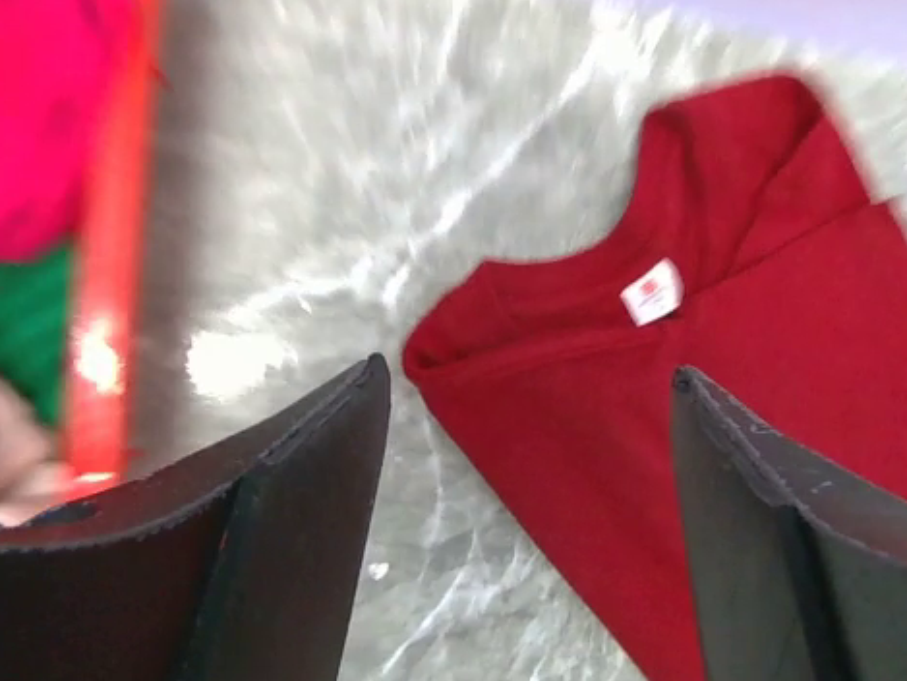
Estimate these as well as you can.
If you cut the picture in two and binned the half without the part of the red cloth at pixel (807, 314), which half, left or right, did you bin?
a) left
b) right
a
To centre the white label at pixel (652, 295) in a zoomed-in view, which direction should the view window pan, right or left?
a) left
b) right
b
